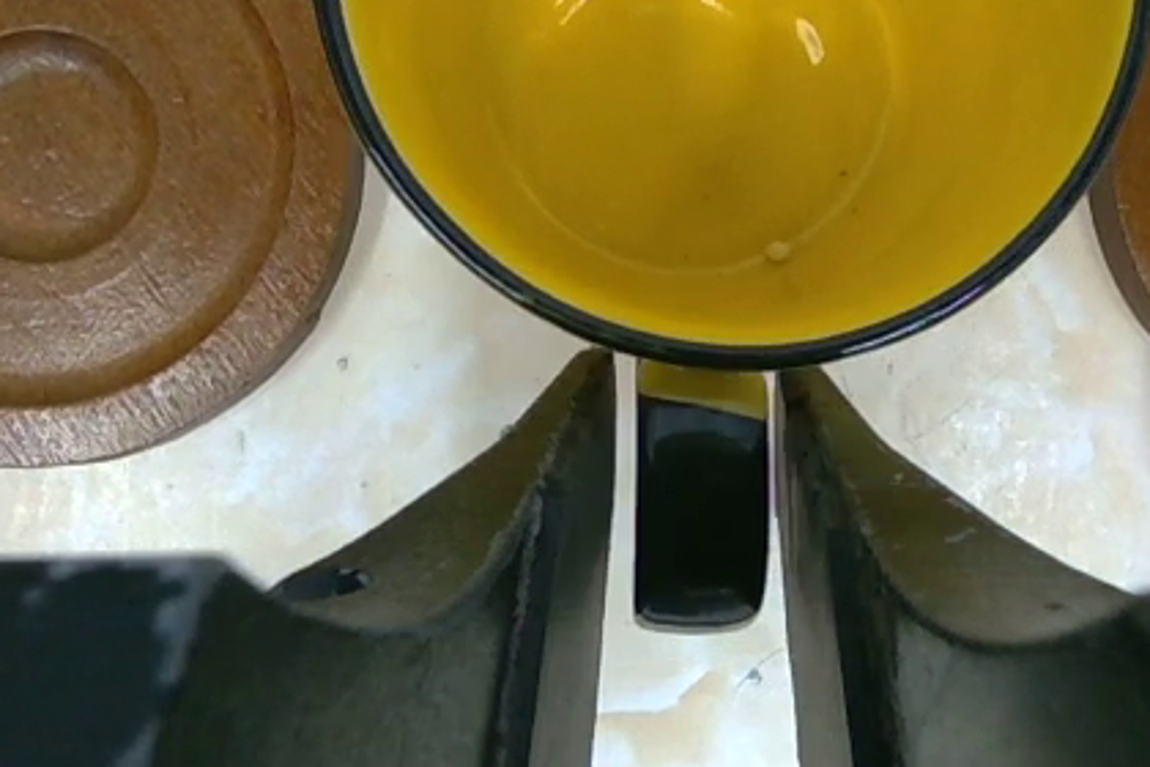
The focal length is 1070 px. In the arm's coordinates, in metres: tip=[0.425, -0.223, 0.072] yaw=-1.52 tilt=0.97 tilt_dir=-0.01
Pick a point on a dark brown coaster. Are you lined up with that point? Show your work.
Dark brown coaster: at (83, 160)
Spot straight below the gripper: (697, 383)
Offset right in the image ≈ -0.106 m
Offset up in the image ≈ 0.038 m
Image right, in the arm's axes = (cos(yaw), sin(yaw)) = (cos(-1.52), sin(-1.52)) = (0.051, -0.999)
Image up, in the arm's axes = (-sin(yaw), cos(yaw)) = (0.999, 0.051)
Move = offset right × image right + offset up × image up = -0.106 × (0.051, -0.999) + 0.038 × (0.999, 0.051) = (0.033, 0.108) m
Target = tip + move = (0.425, -0.223) + (0.033, 0.108) = (0.458, -0.115) m
Distance to move = √(0.033² + 0.108²) = 0.113 m
Lined up (within 0.02 m)? 0.113 ≥ 0.02, so no
